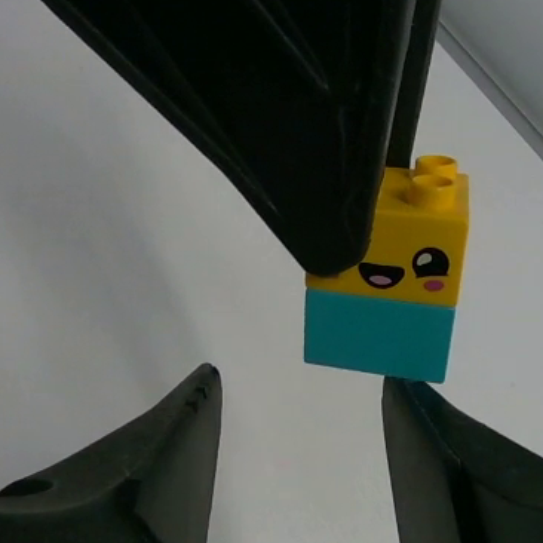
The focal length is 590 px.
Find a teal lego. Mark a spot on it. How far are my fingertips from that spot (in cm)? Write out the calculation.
Where the fingertips would meet: pixel (301, 382), depth: about 14.9 cm
Teal lego: pixel (399, 339), depth: about 9.4 cm
Forward = object depth - fingertip depth = 9.4 - 14.9 = -5.5 cm
Right of the fingertips: about 1.7 cm
Down from the fingertips: about -1.5 cm
Total distance = sqrt(forward^2 + right^2 + down^2) = sqrt((-5.5)^2 + 1.7^2 + (-1.5)^2) = 5.9 cm
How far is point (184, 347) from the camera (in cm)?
39.2
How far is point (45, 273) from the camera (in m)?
0.397
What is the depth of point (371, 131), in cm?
8.9
